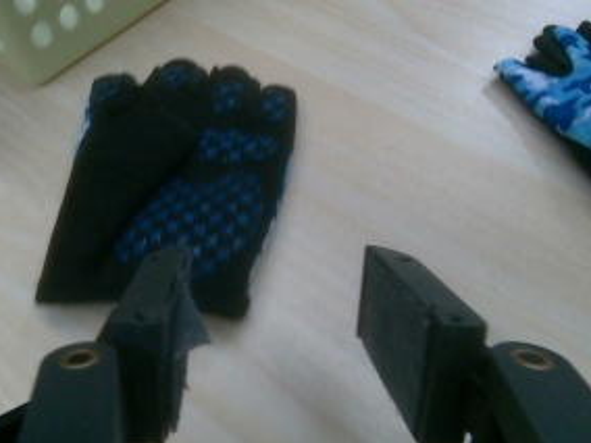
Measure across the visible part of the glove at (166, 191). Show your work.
Physical span: about 7.6 cm
Edge pixels: (75, 167), (272, 220)
Span in the image = sqrt((272 - 75)^2 + (220 - 167)^2) = 204 px
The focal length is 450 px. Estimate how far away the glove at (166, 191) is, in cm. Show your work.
Depth = focal length * physical span / span in the image = 450 * 7.6 / 204 = 16.8 cm
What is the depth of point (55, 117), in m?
0.202
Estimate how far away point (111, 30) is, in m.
0.220
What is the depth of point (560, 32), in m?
0.189
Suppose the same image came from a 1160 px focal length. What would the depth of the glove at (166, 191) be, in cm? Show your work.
Depth = focal length * physical span / span in the image = 1160 * 7.6 / 204 = 43.2 cm
